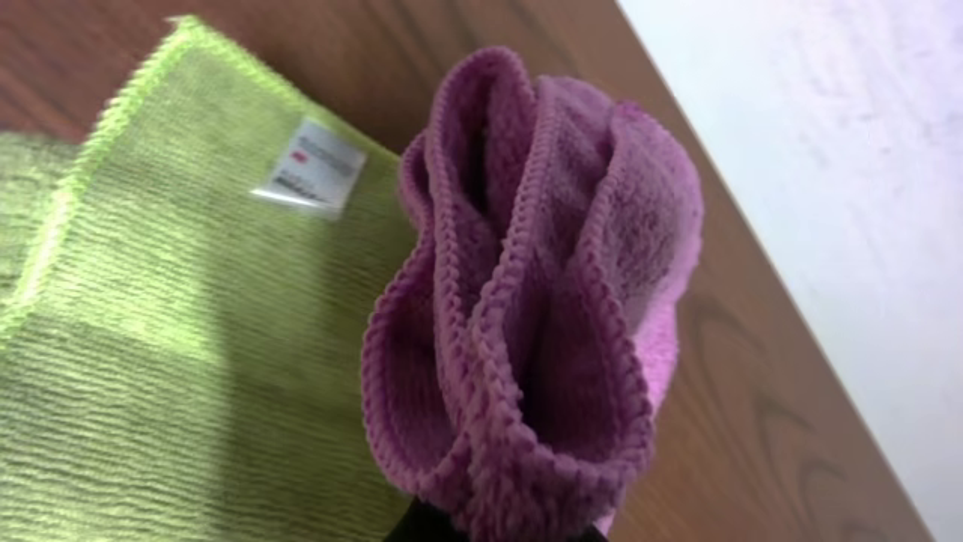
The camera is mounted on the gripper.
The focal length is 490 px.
The tag: how wide?

0.028 metres

How far is the fuzzy purple fabric from me, looking through this camera?

0.063 metres

Estimate the camera's range to the cloth at (188,303).

0.165 metres

